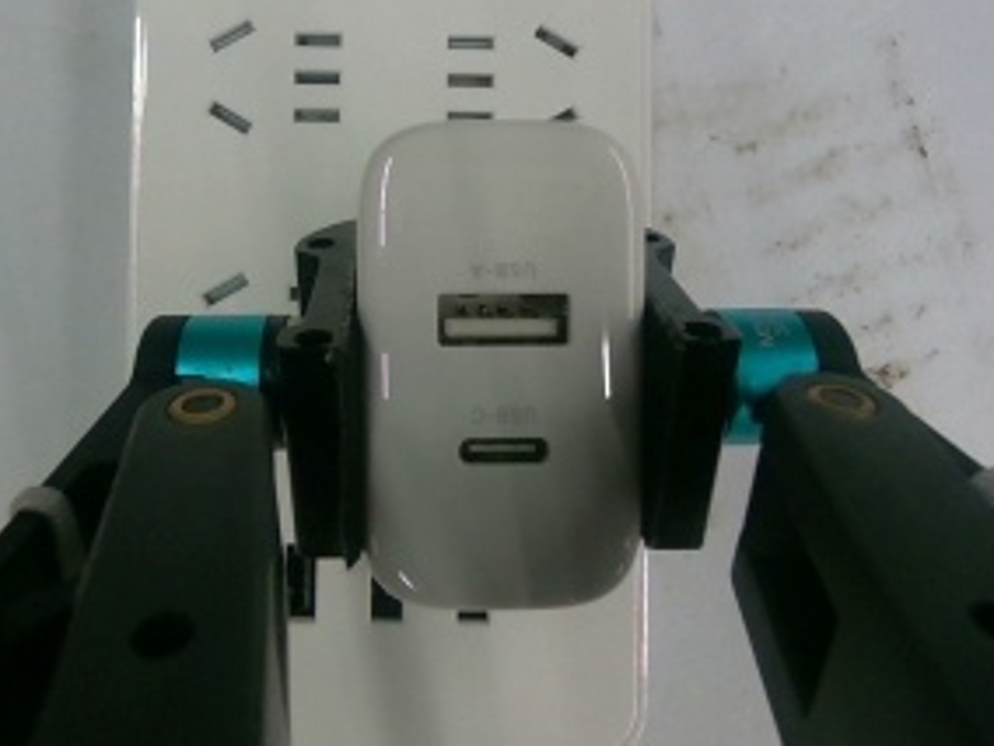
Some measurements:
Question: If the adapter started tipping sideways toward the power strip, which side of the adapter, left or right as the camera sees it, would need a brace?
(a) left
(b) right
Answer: (a) left

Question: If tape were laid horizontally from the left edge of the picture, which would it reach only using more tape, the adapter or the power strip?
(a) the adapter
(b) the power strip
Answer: (a) the adapter

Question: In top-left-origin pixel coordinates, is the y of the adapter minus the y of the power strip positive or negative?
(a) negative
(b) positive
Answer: (b) positive

